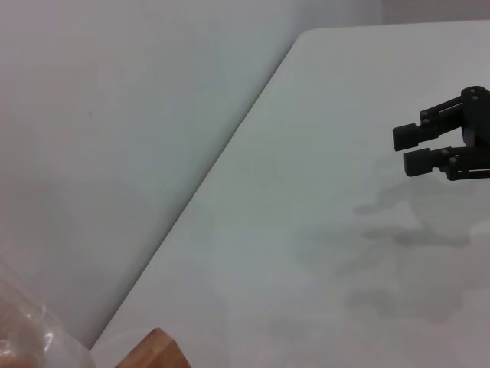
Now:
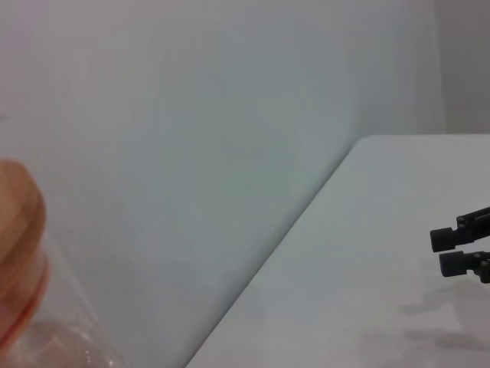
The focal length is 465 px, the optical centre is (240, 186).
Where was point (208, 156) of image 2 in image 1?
[136, 57]
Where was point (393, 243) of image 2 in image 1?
[344, 143]
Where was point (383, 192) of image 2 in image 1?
[330, 90]
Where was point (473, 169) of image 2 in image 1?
[421, 59]
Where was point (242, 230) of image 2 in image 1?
[183, 142]
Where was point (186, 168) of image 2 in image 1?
[111, 72]
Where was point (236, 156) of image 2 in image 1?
[169, 56]
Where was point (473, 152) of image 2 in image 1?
[420, 42]
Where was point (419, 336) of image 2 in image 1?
[376, 237]
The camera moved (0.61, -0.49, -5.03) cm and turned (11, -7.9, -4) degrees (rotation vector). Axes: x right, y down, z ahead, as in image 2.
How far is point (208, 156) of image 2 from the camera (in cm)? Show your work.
Match in image 1: (136, 57)
Lens distortion: small
Corrected for the turn = (136, 57) rotated by (-11, 7.9, 4) degrees = (210, 147)
Disparity in y = 147 − 156 = -9 px, too small to triangulate
Depth ≈ 48.9 cm
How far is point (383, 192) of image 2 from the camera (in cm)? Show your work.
Match in image 1: (330, 90)
Lens distortion: small
Corrected for the turn = (330, 90) rotated by (-11, 7.9, 4) degrees = (400, 188)
Disparity in x = 400 − 383 = 17 px
Pixels from centre = 400 − 240 = 160 px
Depth = (focal length × move right − pixels from centre × move ahead) / disparity = (465 × 0.61 − 160 × (-5.03)) / 17 = (283.65 − (-804.8)) / 17 = 1088.45 / 17 = 64.0 cm
